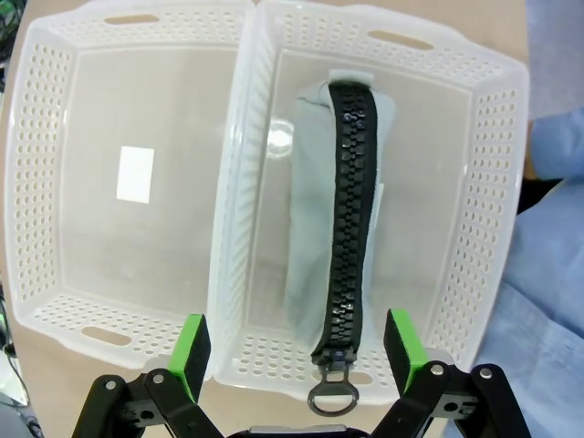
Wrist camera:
- point x=293, y=192 camera distance: 28.2 centimetres
- the waist bag at x=306, y=237 range from camera: 28.5 centimetres
- est. distance the labelled basket at x=36, y=182 to point x=223, y=253: 20.9 centimetres
